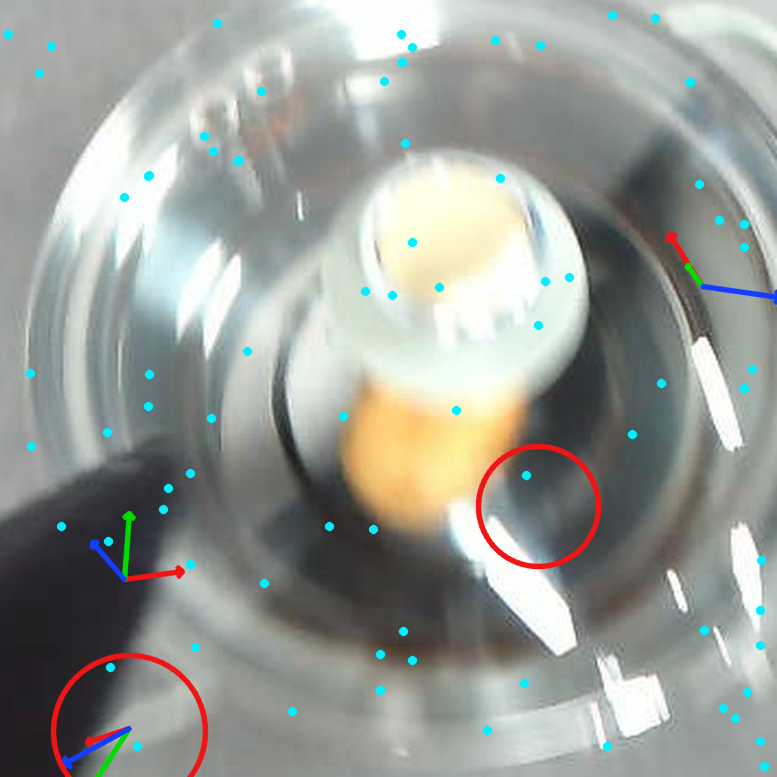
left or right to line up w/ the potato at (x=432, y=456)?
Left for the potato at (x=432, y=456).
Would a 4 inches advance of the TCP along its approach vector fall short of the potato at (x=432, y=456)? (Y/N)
Y.
